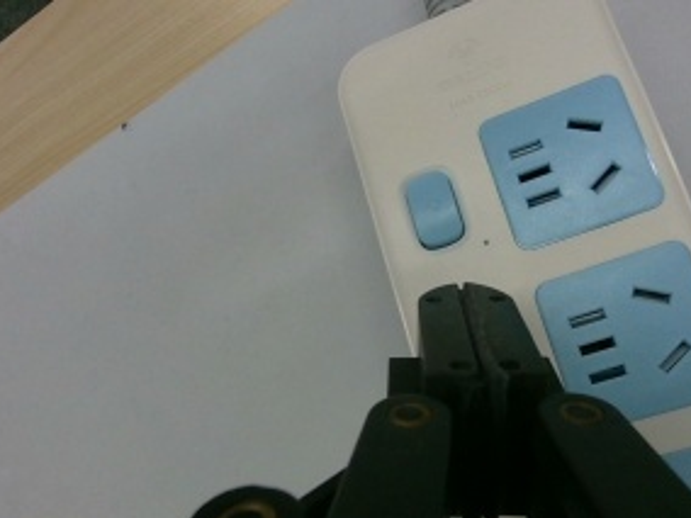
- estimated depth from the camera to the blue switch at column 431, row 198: 12.7 cm
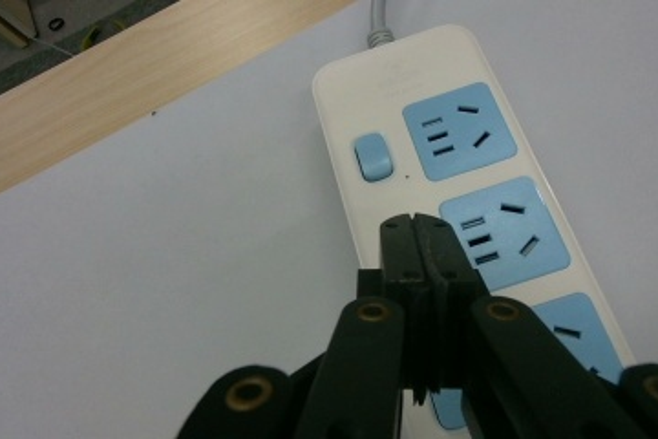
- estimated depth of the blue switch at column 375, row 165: 14.4 cm
